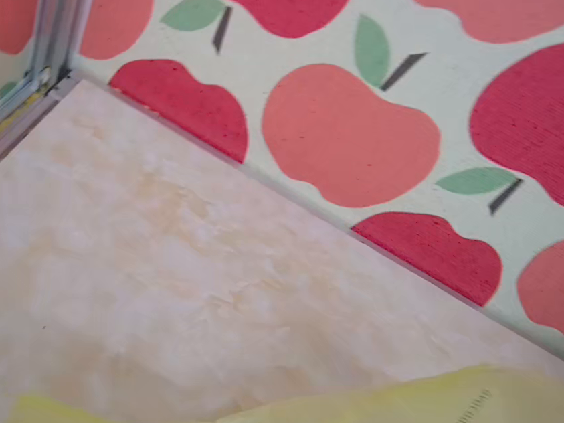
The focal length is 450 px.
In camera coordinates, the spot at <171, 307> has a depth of 13.4 inches.
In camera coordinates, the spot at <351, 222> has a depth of 23.1 inches.
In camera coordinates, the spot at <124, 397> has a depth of 10.8 inches.
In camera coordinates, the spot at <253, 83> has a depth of 19.6 inches.
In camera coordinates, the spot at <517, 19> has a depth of 18.2 inches.
